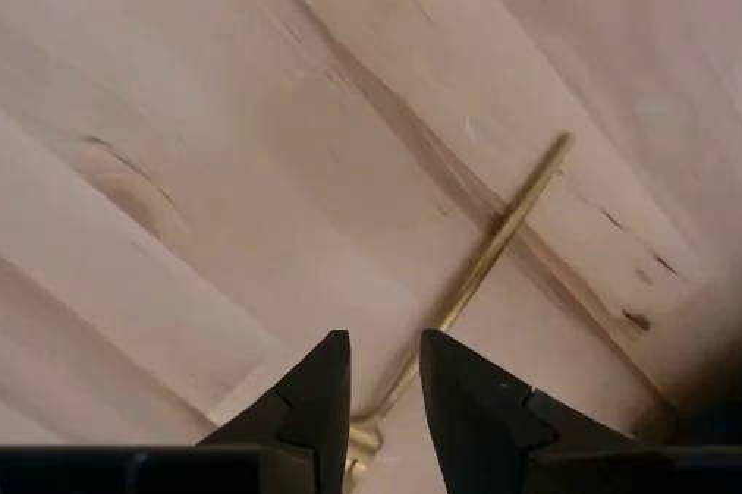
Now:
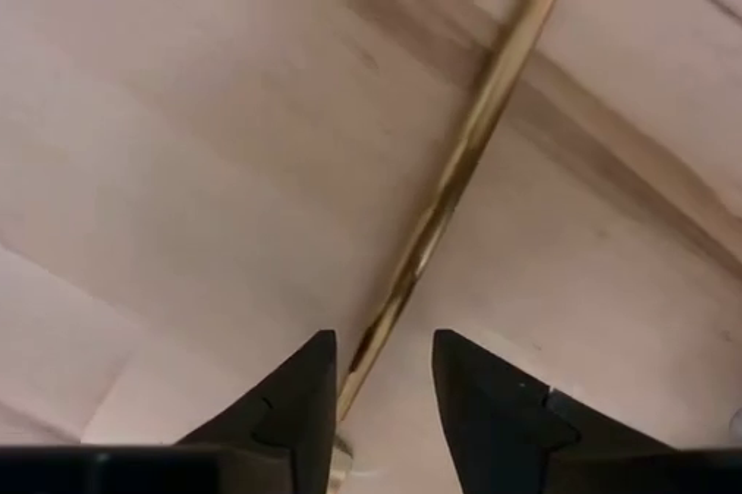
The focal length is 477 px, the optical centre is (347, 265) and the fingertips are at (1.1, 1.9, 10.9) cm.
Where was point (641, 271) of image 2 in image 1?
[565, 342]
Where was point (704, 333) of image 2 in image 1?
[595, 382]
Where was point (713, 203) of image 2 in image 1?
[602, 308]
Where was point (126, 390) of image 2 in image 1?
[250, 385]
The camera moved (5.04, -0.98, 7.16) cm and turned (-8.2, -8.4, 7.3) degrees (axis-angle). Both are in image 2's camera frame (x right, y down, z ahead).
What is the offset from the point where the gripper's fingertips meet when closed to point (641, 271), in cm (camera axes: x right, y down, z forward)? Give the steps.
Match in image 1: (565, 342)
Lens distortion: small
With the camera's turn undone = (565, 342) rotated by (8.2, 8.4, -7.3) degrees = (658, 242)
Parallax in y = 242 - 271 = -29 px
Pixels from centre = 242 - 265 = -23 px
Depth = (focal length * move down - pixels from centre * move ahead) / parallax = (477 * (-0.98) - (-23) * 7.16) / (-29) = (-467.46 - (-164.68)) / (-29) = -302.78 / (-29) = 10.4 cm
Right of the camera = (x - centre x) * depth / focal length = (641 - 347) * 10.4 / 477 = 6.4 cm
Down from the camera = (y - centre y) * depth / focal length = (271 - 265) * 10.4 / 477 = 0.1 cm
From the fingertips = (right, down, depth) - fingertips = (6.4, 0.1, 10.4) - (1.1, 1.9, 10.9) = (5.3, -1.8, -0.5) cm
Is that point where the fingertips would close? no
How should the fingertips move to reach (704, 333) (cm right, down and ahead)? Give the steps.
Match in image 1: (595, 382)
Lens distortion: small
With the camera's turn undone = (595, 382) rotated by (8.2, 8.4, -7.3) degrees = (695, 280)
Parallax in y = 280 - 333 = -53 px
Pixels from centre = 280 - 265 = 15 px
Depth = (focal length * move down - pixels from centre * move ahead) / parallax = (477 * (-0.98) - 15 * 7.16) / (-53) = (-467.46 - 107.4) / (-53) = -574.86 / (-53) = 10.8 cm
Right of the camera = (x - centre x) * depth / focal length = (704 - 347) * 10.8 / 477 = 8.1 cm
Down from the camera = (y - centre y) * depth / focal length = (333 - 265) * 10.8 / 477 = 1.5 cm
From the fingertips = (right, down, depth) - fingertips = (8.1, 1.5, 10.8) - (1.1, 1.9, 10.9) = (7.0, -0.4, -0.1) cm
Is that point where the fingertips would close? no
